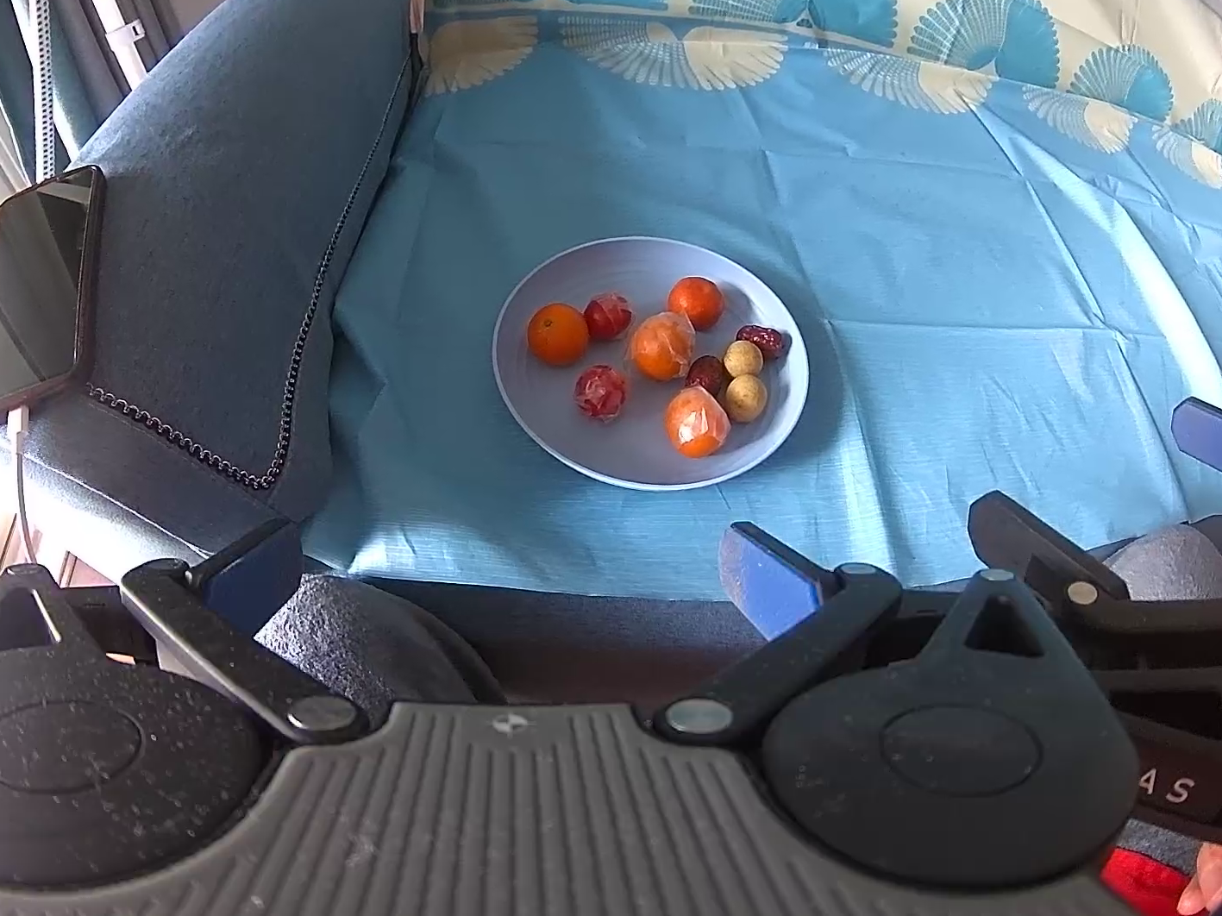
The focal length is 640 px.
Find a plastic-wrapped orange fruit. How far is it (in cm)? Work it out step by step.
Position in the image: (661, 346)
Endpoints: (656, 379), (665, 312)
Size in pixels = √((665 - 656)² + (379 - 312)²) = 68 px
True size ≈ 4.0 cm
Depth = focal length × true size / size in pixels = 640 × 4.0 / 68 = 37.6 cm
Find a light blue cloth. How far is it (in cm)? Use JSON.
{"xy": [1000, 296], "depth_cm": 41.6}
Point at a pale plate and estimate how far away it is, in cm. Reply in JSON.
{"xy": [627, 451], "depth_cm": 35.6}
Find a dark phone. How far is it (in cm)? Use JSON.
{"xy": [28, 342], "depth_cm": 22.6}
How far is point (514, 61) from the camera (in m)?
0.65
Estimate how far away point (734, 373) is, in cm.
37.4
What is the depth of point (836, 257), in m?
0.45
